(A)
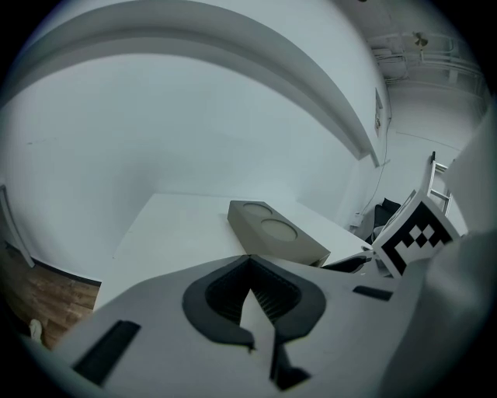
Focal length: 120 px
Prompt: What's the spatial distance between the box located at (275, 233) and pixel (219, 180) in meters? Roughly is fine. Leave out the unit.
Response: 0.37

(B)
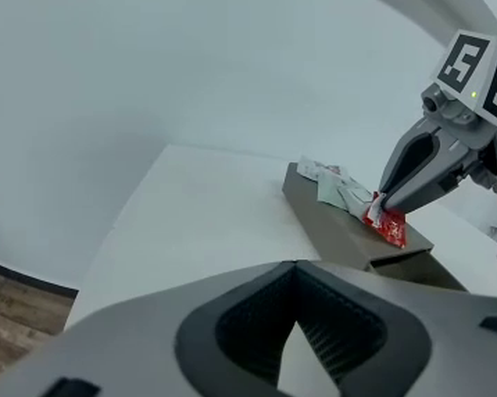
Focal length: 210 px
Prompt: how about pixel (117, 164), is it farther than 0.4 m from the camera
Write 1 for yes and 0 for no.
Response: 1

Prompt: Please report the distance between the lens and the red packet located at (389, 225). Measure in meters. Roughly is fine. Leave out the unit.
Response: 0.20

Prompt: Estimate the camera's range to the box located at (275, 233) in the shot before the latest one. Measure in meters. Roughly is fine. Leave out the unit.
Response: 0.22

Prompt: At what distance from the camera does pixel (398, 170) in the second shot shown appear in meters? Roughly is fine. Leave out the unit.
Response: 0.20

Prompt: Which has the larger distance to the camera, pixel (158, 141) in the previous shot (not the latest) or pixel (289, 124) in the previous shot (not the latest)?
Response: pixel (289, 124) in the previous shot (not the latest)

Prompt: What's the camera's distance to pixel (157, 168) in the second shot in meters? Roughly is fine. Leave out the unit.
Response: 0.41

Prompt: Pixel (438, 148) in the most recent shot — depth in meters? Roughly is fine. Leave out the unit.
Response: 0.14

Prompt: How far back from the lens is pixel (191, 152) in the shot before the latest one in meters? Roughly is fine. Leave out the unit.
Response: 0.41

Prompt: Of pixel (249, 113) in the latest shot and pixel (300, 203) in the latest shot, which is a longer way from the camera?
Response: pixel (249, 113) in the latest shot

